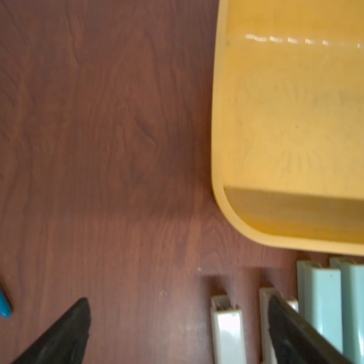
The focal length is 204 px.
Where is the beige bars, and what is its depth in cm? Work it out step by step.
Location: (227, 319)
Opposite edges: (212, 331), (243, 329)
Apparent span = √((243 - 212)² + (331 - 329)²) = 31 px
True span ≈ 2.7 cm
Depth = focal length × true span / apparent span = 204 × 2.7 / 31 = 17.8 cm
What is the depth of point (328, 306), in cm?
18.5
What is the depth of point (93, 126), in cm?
23.7
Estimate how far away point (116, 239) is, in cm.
22.1
